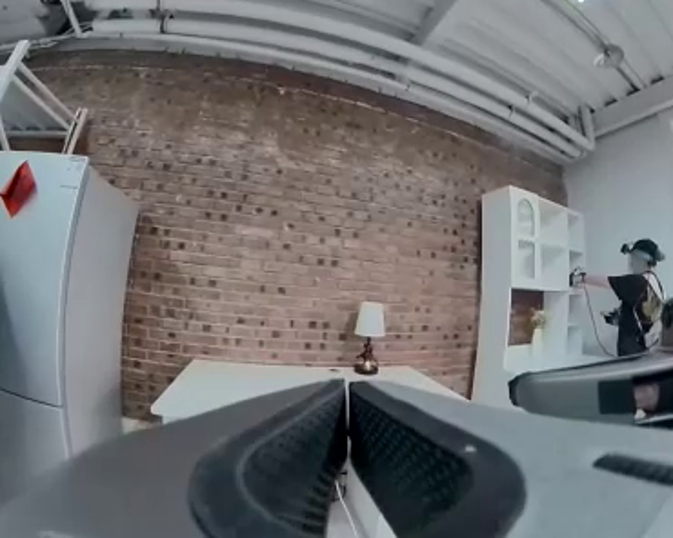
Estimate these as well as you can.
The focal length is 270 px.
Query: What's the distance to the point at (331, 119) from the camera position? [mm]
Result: approx. 1614 mm
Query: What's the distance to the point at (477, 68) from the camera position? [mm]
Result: approx. 1716 mm
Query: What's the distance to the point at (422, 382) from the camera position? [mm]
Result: approx. 1346 mm
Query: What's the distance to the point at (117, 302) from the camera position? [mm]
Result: approx. 1127 mm
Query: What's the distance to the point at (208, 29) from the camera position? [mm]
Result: approx. 1152 mm
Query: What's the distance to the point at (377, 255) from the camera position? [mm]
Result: approx. 1656 mm
